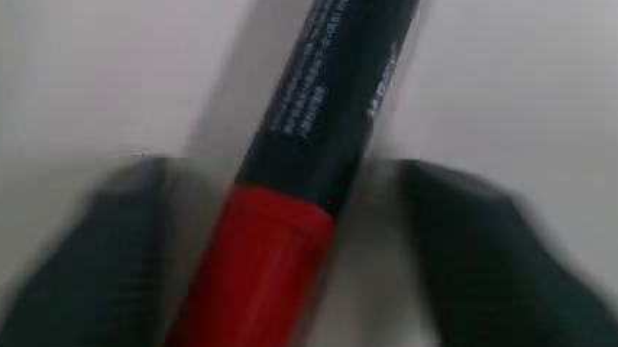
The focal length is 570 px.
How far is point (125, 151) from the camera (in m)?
0.104
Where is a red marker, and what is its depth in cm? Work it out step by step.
Position in the image: (330, 99)
Edge pixels: (275, 91), (371, 131)
Apparent size = √((371 − 275)² + (131 − 91)²) = 104 px
Physical size ≈ 1.7 cm
Distance = focal length × physical size ÷ apparent size = 570 × 1.7 ÷ 104 = 9.3 cm
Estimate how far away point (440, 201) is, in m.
0.083
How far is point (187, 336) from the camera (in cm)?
8.2
